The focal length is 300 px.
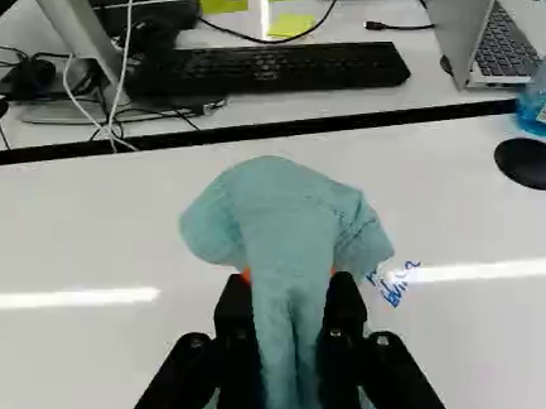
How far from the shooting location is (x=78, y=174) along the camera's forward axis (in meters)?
0.42

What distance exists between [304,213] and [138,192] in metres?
0.31

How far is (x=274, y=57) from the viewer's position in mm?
494

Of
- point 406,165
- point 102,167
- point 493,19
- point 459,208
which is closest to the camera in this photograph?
point 459,208

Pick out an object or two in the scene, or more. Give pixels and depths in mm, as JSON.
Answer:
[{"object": "worktop", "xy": [37, 385], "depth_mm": 270}]

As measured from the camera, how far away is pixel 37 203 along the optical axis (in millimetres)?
398

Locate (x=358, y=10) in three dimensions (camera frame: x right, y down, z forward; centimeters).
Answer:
(17.7, -39.7, 61.8)

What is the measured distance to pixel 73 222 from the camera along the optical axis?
374 millimetres

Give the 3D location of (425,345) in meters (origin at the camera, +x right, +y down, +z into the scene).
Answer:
(0.135, 0.125, 0.257)

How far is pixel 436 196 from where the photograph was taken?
348 millimetres

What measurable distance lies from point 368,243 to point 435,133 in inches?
12.06

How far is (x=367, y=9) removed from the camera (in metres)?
0.62

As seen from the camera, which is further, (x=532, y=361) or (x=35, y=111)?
(x=35, y=111)

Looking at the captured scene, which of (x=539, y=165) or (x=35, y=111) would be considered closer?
(x=539, y=165)

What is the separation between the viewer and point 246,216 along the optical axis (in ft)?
0.51

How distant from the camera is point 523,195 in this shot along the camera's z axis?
337mm

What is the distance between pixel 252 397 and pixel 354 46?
21.32 inches

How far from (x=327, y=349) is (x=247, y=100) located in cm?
42.9
